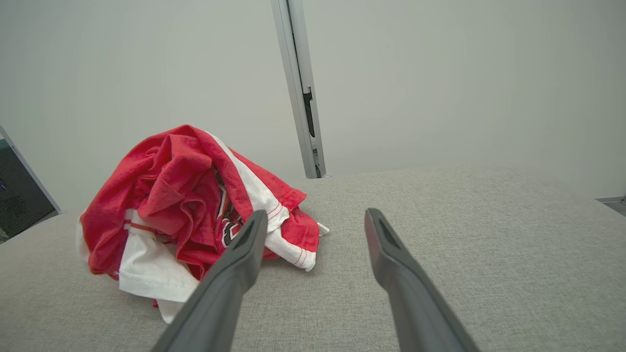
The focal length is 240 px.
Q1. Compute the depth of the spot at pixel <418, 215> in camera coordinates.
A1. 0.301 m

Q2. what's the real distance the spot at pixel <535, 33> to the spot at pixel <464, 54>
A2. 0.167 m

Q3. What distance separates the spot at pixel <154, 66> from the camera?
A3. 0.641 m

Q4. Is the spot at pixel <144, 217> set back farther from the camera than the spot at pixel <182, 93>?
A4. no

